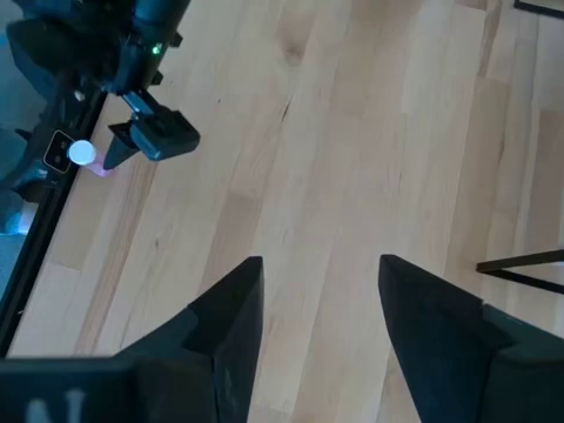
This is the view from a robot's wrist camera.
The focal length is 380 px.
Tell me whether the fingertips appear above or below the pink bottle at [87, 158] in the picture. Below.
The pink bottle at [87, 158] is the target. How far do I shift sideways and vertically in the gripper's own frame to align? Left 231 millimeters and down 39 millimeters.
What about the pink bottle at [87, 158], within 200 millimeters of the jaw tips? No.
